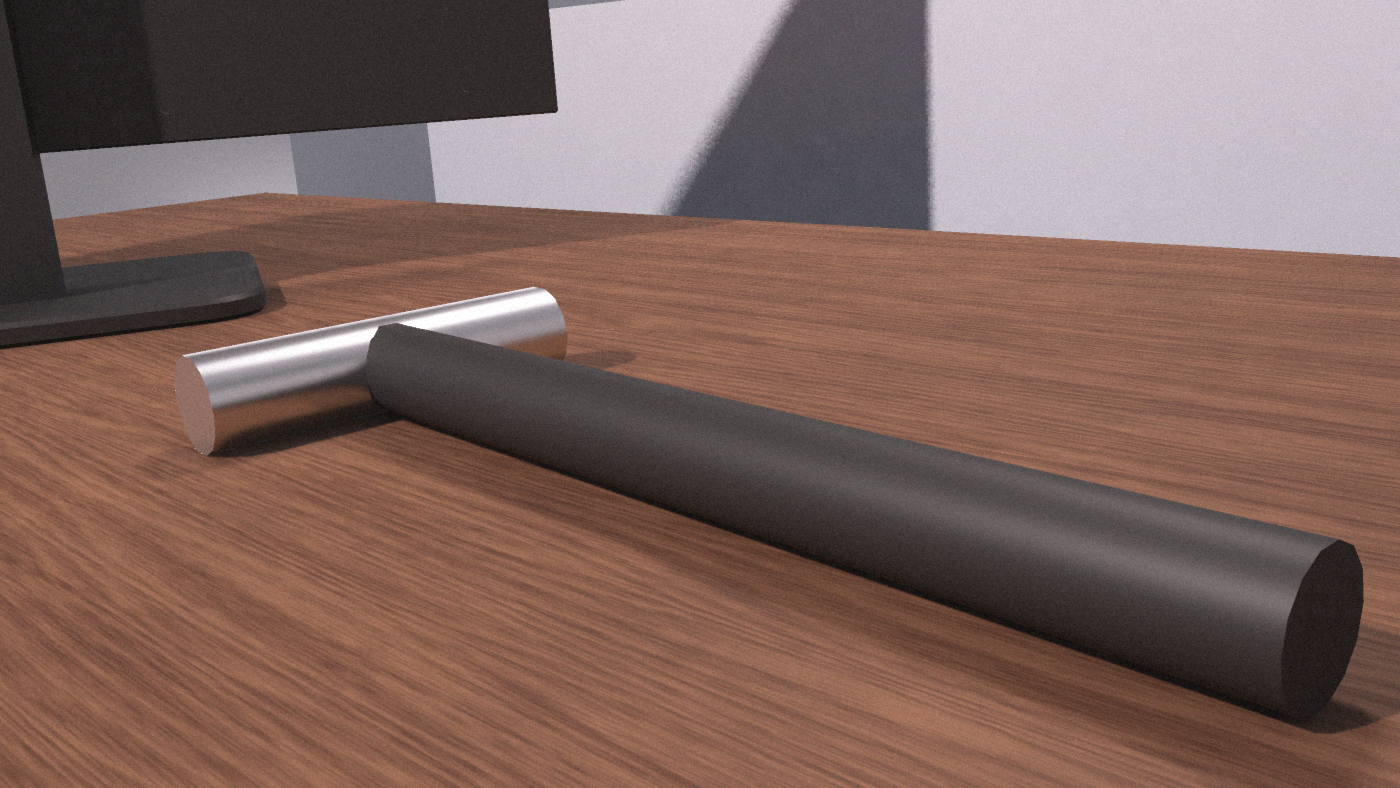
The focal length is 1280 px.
> Out of the point at (x=1113, y=557) and the hammer at (x=826, y=492), which is closer in?
point at (x=1113, y=557)
> Camera-wise, the point at (x=190, y=355) or the point at (x=470, y=44), which is closer?
point at (x=190, y=355)
> Does the point at (x=1202, y=492) fall at a range of less than 4 inches from the camera? (Y/N)
N
> What's the camera depth reading for the point at (x=563, y=18), in inches? Digits only.
42.8
